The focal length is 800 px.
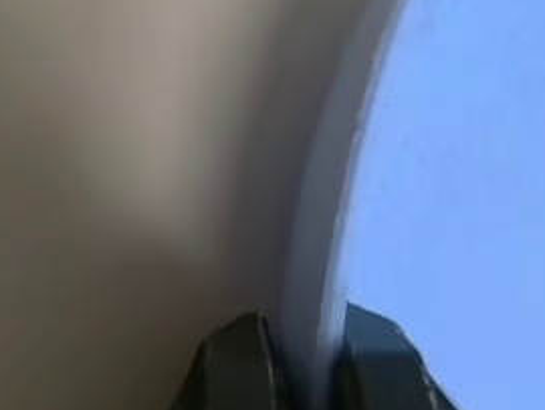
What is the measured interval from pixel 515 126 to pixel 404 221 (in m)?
0.03

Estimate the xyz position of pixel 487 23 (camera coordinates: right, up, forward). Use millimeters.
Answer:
(34, 29, 134)

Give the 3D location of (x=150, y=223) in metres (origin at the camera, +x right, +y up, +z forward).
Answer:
(-0.015, -0.002, 0.095)

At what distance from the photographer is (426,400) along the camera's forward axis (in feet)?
0.23

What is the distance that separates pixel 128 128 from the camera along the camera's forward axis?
0.10 meters

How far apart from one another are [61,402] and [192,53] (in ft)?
0.15

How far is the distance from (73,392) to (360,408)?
34 millimetres

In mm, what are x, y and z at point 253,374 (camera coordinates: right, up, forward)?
(-2, -16, 73)

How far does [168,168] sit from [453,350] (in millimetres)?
55

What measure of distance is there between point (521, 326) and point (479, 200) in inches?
0.92

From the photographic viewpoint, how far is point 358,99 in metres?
0.10

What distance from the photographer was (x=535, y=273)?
0.14 metres

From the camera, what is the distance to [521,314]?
136mm

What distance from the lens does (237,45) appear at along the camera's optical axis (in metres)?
0.11

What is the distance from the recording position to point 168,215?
0.10 meters

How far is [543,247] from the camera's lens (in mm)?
142

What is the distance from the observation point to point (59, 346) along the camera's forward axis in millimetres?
86
